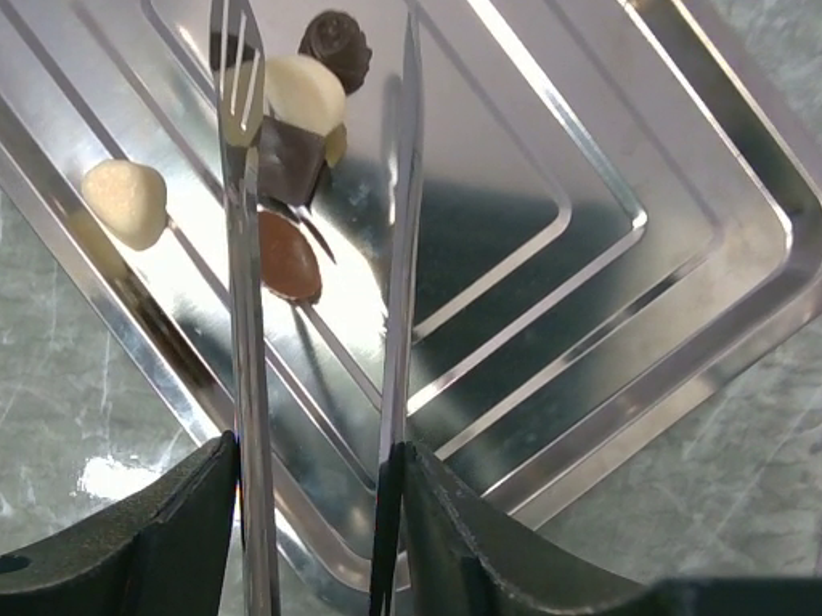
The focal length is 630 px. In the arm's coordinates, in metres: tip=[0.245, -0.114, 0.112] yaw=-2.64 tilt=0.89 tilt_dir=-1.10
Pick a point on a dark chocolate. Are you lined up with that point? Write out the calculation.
Dark chocolate: pixel (291, 151)
Going straight down, the gripper lands at: (322, 425)
Gap right in the picture ≈ -0.012 m
Gap up in the picture ≈ 0.101 m
Picture right, in the arm's axes = (cos(yaw), sin(yaw)) = (cos(-2.64), sin(-2.64)) = (-0.877, -0.481)
Picture up, in the arm's axes = (-sin(yaw), cos(yaw)) = (0.481, -0.877)
Move = gap right * picture right + gap up * picture up = -0.012 * (-0.877, -0.481) + 0.101 * (0.481, -0.877) = (0.059, -0.083) m
New position = tip + move = (0.245, -0.114) + (0.059, -0.083) = (0.304, -0.197) m
Distance to move = sqrt(0.059^2 + (-0.083)^2) = 0.102 m
Lined up (within 0.02 m)? 0.102 >= 0.02, so no
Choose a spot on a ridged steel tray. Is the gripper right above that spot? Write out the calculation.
Ridged steel tray: pixel (638, 222)
Going straight down, the gripper lands at: (322, 425)
Gap right in the picture ≈ 0.126 m
Gap up in the picture ≈ 0.082 m
Picture right, in the arm's axes = (cos(yaw), sin(yaw)) = (cos(-2.64), sin(-2.64)) = (-0.877, -0.481)
Picture up, in the arm's axes = (-sin(yaw), cos(yaw)) = (0.481, -0.877)
Move = gap right * picture right + gap up * picture up = 0.126 * (-0.877, -0.481) + 0.082 * (0.481, -0.877) = (-0.071, -0.133) m
New position = tip + move = (0.245, -0.114) + (-0.071, -0.133) = (0.174, -0.247) m
Distance to move = sqrt((-0.071)^2 + (-0.133)^2) = 0.151 m
Lined up (within 0.02 m)? 0.151 >= 0.02, so no
